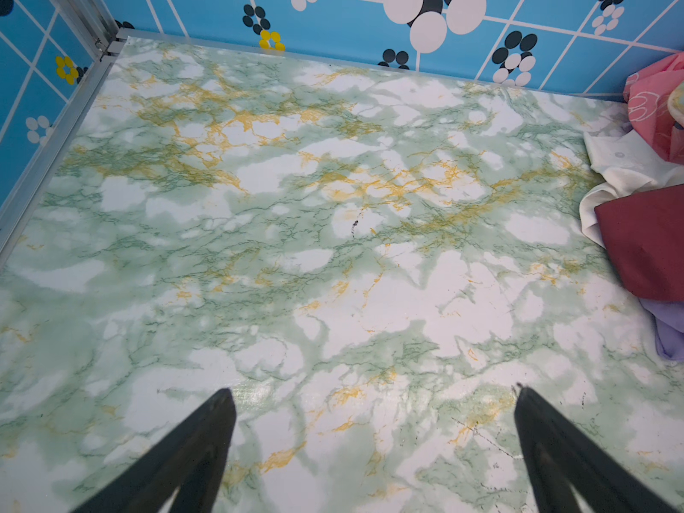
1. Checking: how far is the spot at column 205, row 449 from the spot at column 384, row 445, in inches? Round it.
8 in
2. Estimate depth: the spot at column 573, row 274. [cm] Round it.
32 cm
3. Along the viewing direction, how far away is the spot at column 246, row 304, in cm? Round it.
29 cm
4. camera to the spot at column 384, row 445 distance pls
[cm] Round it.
26 cm
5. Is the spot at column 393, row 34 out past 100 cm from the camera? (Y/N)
N
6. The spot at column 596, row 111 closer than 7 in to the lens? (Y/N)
N
